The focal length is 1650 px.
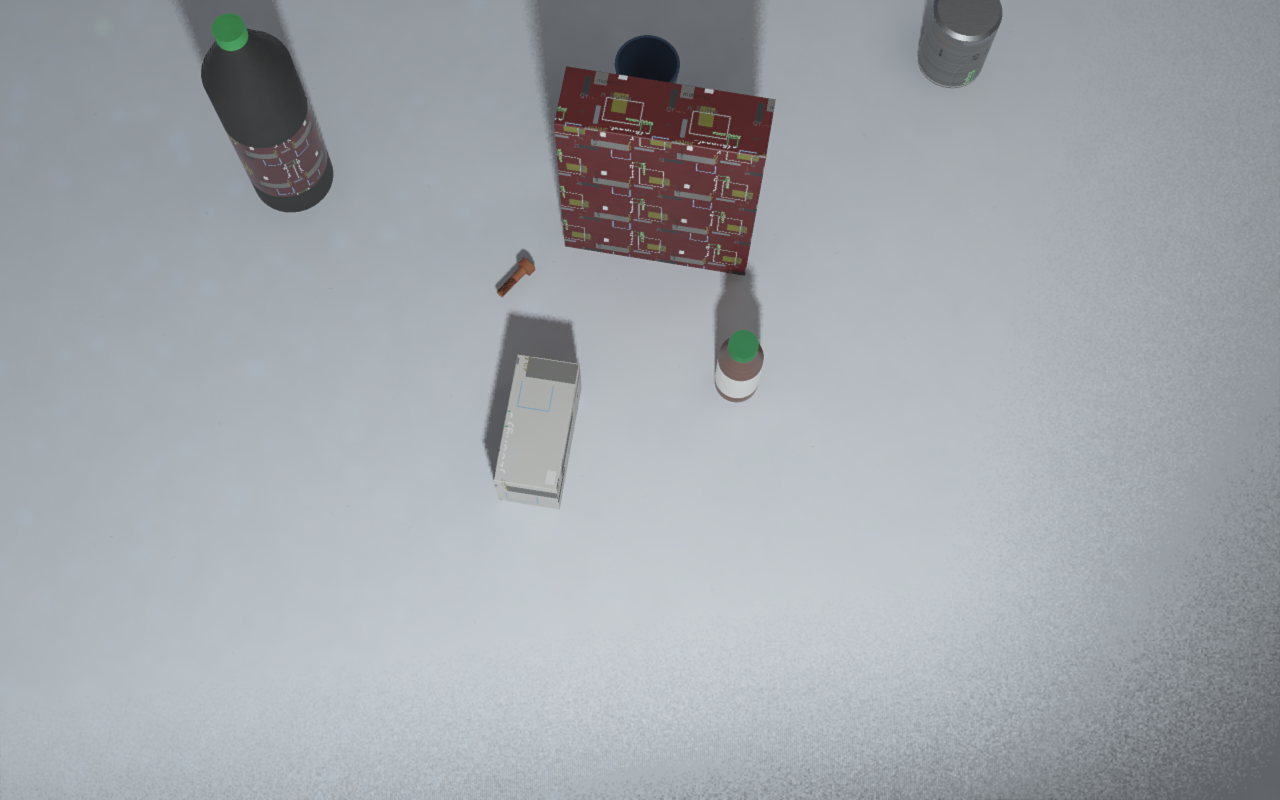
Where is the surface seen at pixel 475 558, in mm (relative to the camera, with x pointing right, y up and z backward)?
(-167, -161, -1679)

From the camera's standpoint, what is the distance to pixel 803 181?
181.2 centimetres

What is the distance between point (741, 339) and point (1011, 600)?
382mm

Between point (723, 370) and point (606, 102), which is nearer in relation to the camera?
point (606, 102)

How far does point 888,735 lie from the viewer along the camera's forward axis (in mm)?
1628

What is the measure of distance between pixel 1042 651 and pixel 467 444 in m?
0.621

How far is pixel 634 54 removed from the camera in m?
1.760

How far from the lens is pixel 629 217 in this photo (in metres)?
1.683

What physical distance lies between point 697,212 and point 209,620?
2.090 ft

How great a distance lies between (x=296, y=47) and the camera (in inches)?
73.14

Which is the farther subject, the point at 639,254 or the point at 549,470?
the point at 639,254

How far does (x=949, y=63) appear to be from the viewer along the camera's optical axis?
5.889 feet

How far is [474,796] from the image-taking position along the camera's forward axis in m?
1.607

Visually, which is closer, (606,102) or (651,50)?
(606,102)

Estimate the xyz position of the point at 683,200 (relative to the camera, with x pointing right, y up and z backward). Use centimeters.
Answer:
(4.3, 19.6, -162.3)

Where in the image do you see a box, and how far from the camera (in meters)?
(660, 169), 1.566 meters

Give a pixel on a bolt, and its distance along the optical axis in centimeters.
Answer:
[516,276], 175.9 centimeters

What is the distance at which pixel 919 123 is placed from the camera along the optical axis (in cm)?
183.4

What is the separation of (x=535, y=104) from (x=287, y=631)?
63.6 centimetres
